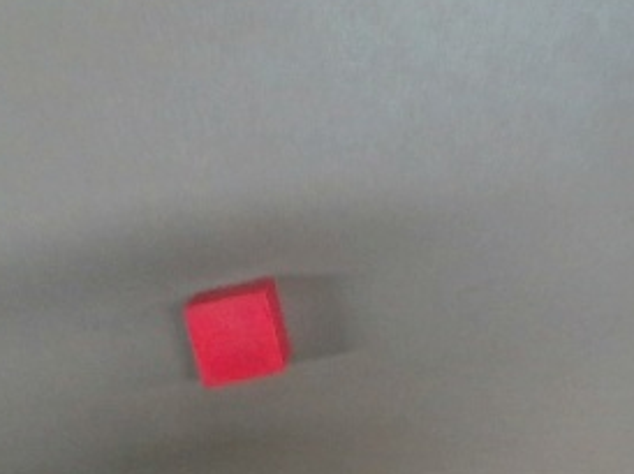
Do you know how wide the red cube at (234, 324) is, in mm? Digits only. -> 39
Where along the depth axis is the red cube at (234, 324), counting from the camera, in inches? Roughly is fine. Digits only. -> 15
